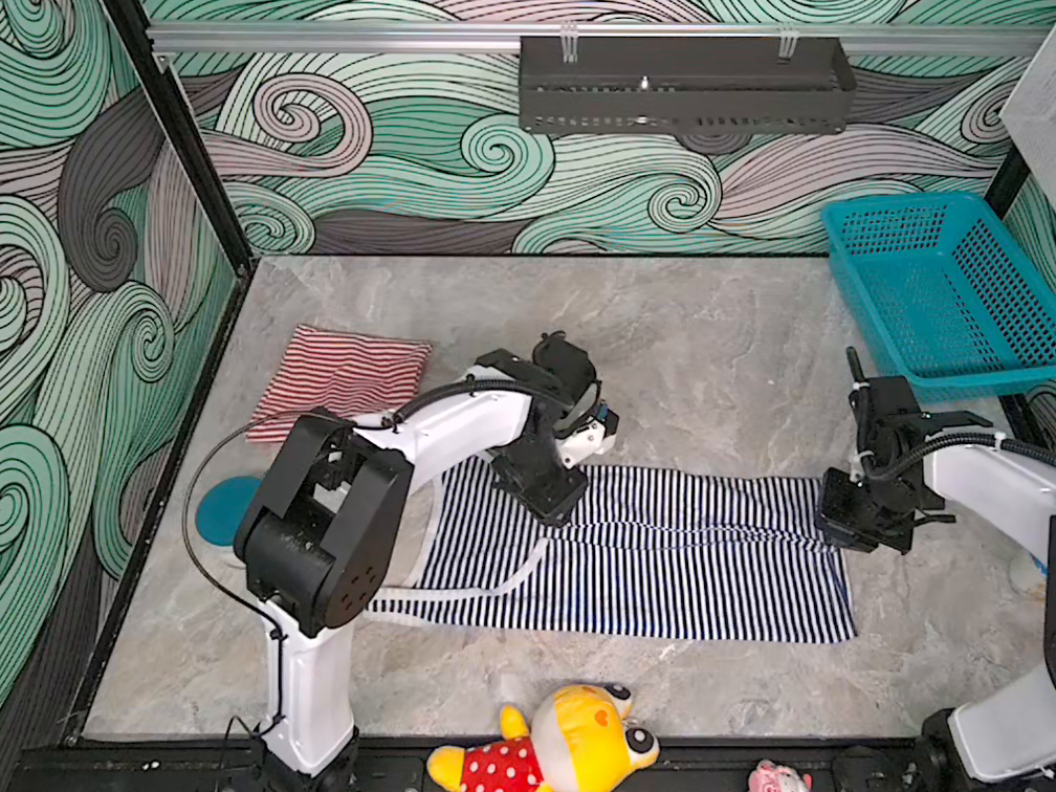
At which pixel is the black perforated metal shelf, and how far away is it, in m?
(581, 84), 0.970 m
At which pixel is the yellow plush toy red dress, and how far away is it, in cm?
(586, 738), 72.1 cm
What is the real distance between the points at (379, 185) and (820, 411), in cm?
73.2
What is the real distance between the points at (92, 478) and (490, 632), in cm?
50.5
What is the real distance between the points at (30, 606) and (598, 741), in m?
0.603
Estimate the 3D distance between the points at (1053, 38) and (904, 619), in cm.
71.3
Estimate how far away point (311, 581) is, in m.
0.503
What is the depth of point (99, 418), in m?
0.912
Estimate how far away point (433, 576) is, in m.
0.899
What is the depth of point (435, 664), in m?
0.837
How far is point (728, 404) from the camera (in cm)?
106.0
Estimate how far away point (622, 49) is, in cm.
95.3
